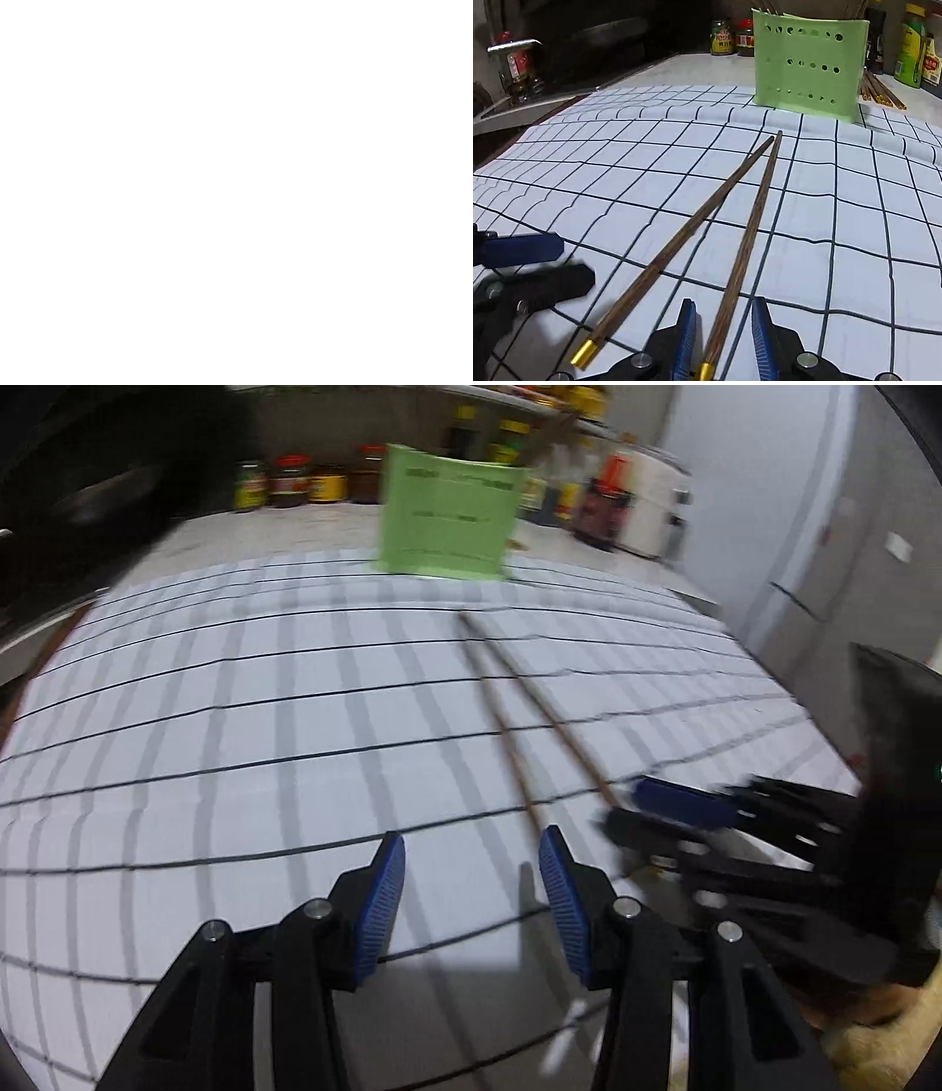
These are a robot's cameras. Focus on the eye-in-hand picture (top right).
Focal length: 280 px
Q1. Would you say the surface at <933, 99> or the surface at <745, 271> is farther from the camera? Tell me briefly.
A1. The surface at <933, 99>, I'd say.

Q2. Would you say the checked cloth at <898, 225> or the green perforated holder at <803, 65> is farther from the camera? Tell me briefly.
A2. The green perforated holder, I'd say.

Q3. Would you say the surface at <760, 379> or the surface at <832, 284> is farther from the camera? Tell me briefly.
A3. The surface at <832, 284>, I'd say.

Q4. Would you say the surface at <774, 267> or the surface at <742, 164> is farther from the camera? Tell me briefly.
A4. The surface at <742, 164>, I'd say.

Q5. Camera-to-surface at <491, 216> range, in cm? Tell me briefly.
A5. Looks like 21.0 centimetres.

Q6. How distant is the checked cloth at <898, 225> from the green perforated holder at <803, 65>, in cm? Tell me briefly.
A6. Looks like 22.0 centimetres.

Q7. what is distance between the surface at <832, 284> and the surface at <742, 164>
(in cm) Tell me briefly.
A7. Straight line: 13.1 centimetres.

